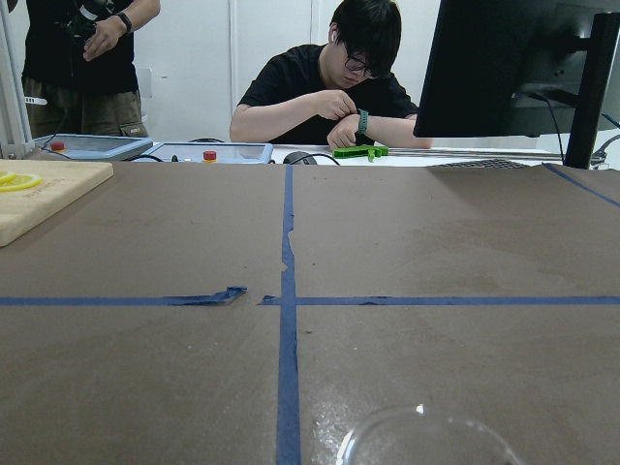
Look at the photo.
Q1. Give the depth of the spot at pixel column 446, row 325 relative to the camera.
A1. Approximately 28.8 centimeters.

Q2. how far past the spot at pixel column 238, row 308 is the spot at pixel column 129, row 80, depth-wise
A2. Approximately 131.0 centimeters.

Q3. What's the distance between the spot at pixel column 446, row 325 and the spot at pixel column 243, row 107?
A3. Approximately 111.9 centimeters.

